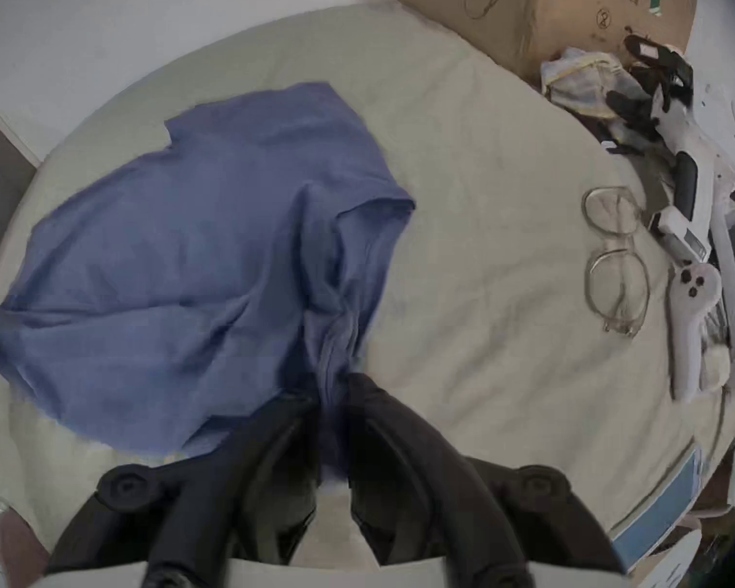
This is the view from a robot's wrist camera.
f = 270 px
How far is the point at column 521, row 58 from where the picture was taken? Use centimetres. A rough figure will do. 26
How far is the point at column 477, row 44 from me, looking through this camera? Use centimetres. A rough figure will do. 32
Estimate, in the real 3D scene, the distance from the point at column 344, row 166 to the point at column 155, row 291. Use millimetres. 199
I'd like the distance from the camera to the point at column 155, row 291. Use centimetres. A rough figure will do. 19
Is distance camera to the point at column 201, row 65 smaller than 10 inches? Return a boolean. false
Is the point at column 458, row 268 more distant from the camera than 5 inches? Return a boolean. true
